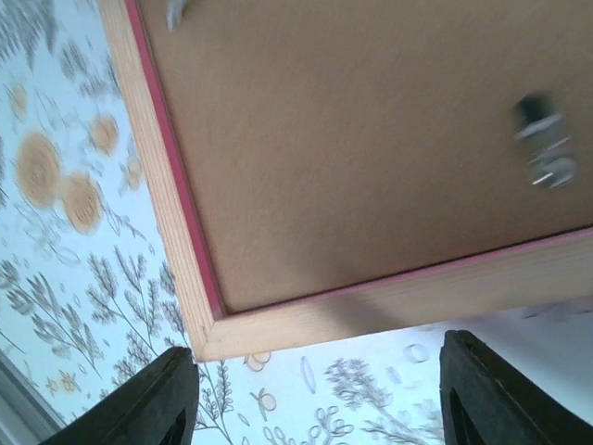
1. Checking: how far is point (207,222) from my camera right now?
6.0 inches
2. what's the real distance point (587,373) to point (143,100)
6.9 inches
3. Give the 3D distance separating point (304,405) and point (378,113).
4.3 inches
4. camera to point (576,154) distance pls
3.9 inches
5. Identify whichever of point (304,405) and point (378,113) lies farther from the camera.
point (304,405)
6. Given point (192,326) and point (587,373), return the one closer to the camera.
point (587,373)
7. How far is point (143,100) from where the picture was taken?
6.2 inches
